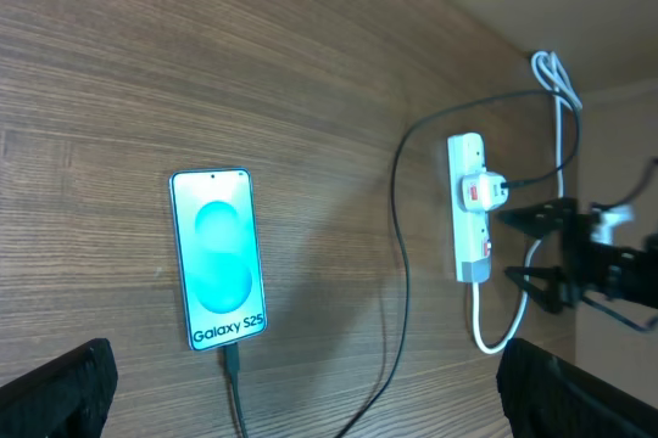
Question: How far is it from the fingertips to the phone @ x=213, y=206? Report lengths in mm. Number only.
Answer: 251

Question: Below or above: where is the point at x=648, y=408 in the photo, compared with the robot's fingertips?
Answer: below

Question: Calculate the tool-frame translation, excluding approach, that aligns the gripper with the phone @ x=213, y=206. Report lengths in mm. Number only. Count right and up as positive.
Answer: (-80, -62)

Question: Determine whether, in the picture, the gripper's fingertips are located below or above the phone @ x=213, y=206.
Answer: below

